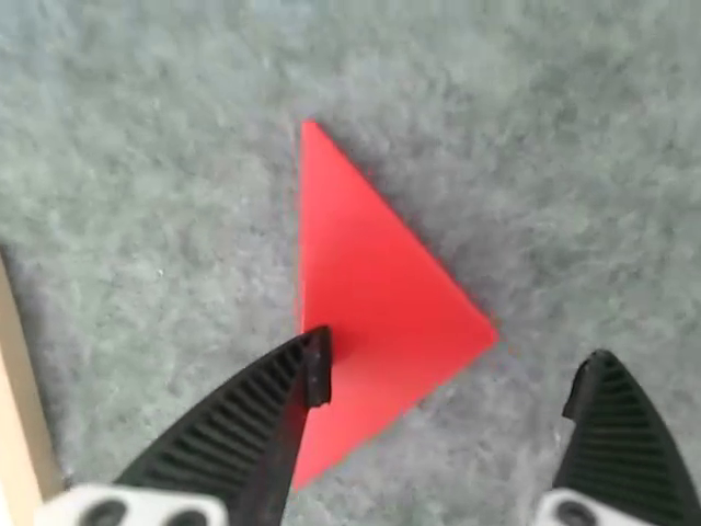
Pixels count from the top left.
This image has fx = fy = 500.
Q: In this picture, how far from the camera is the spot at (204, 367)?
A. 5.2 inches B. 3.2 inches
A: A
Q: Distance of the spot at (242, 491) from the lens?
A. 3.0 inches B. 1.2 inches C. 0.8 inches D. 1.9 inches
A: A
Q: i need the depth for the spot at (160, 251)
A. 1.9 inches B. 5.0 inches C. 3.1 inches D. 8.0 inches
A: B
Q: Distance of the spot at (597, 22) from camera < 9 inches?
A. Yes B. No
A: A
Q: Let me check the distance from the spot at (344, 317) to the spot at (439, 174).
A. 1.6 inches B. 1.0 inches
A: A
